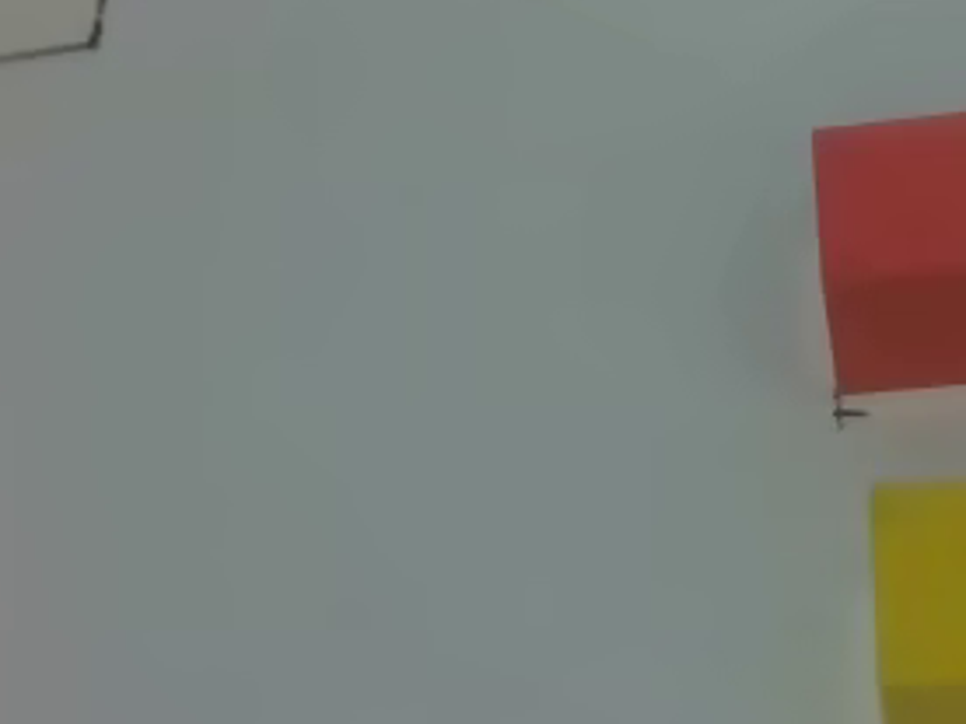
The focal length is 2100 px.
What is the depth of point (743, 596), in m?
0.41
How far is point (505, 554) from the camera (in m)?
0.42
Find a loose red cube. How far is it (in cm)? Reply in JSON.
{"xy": [929, 246], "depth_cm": 40.7}
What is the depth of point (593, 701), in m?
0.40
